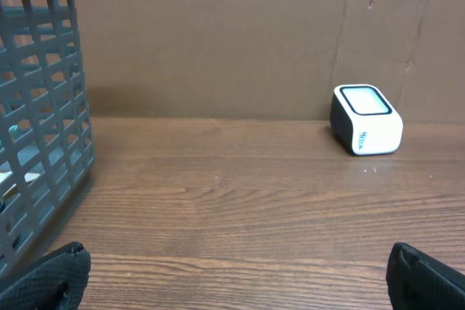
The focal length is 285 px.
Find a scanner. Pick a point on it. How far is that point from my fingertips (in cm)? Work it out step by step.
Where the fingertips would meet: at (230, 258), depth ≈ 9.5 cm
Scanner: at (365, 119), depth ≈ 45.4 cm
Ahead = object depth − fingertip depth = 45.4 − 9.5 = 35.9 cm
Right of the fingertips ≈ 21.4 cm
Down from the fingertips ≈ -9.7 cm
Distance = √(ahead² + right² + down²) = √(35.9² + 21.4² + (-9.7)²) = 42.9 cm
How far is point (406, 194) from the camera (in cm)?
38.9
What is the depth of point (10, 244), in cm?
24.1
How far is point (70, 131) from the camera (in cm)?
31.8
